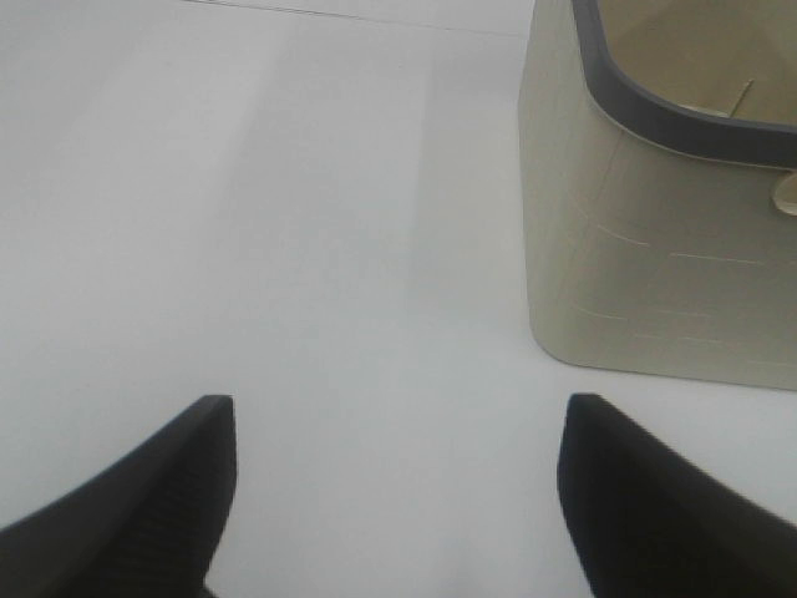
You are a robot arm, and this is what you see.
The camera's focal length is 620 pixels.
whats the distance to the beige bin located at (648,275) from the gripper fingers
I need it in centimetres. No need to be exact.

24 cm

